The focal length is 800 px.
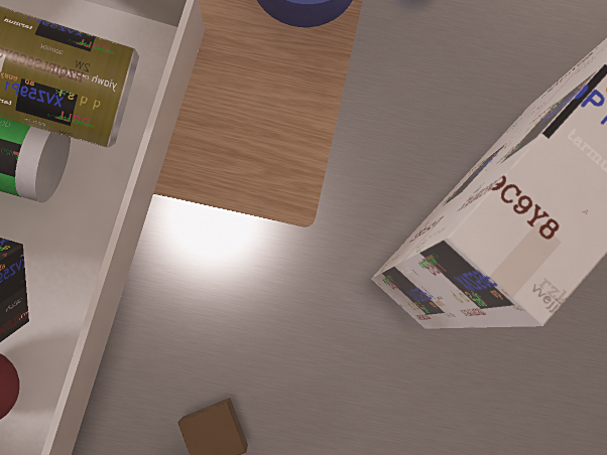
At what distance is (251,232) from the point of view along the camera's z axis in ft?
2.115

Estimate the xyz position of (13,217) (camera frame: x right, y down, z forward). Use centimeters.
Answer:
(-22.8, -0.8, 63.3)

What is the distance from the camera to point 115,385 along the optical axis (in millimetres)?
625

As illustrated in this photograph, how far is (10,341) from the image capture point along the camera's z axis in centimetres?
62.1

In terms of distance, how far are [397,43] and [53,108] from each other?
289 mm

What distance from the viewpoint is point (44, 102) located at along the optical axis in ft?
1.762

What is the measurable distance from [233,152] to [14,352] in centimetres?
23.1

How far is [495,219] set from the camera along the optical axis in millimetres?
365

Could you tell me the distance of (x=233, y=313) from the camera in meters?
0.636

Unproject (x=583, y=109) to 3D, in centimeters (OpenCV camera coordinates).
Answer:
(13.1, -5.5, 37.4)

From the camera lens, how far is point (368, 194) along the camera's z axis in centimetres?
65.3

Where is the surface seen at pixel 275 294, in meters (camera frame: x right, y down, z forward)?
(-0.022, 0.053, 0.639)

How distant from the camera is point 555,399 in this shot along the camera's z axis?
0.637 meters

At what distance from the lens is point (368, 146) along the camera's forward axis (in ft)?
2.158

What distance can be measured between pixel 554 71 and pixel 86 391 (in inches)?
18.00
